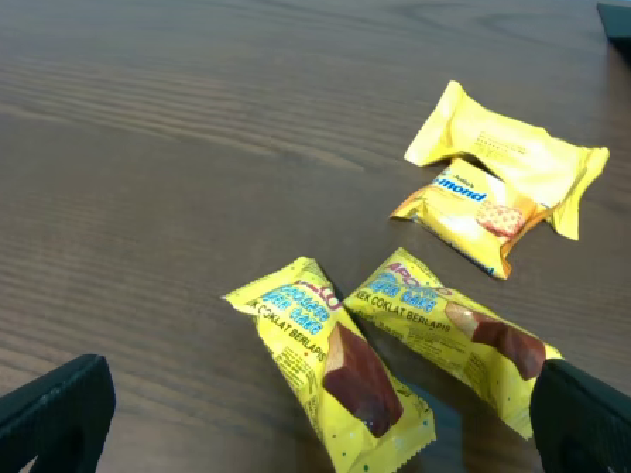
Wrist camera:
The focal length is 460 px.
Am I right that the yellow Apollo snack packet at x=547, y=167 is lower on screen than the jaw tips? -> no
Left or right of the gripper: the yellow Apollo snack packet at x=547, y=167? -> right
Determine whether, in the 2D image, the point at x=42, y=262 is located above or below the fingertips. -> above
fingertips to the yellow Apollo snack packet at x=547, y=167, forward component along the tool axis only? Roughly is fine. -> 8 inches
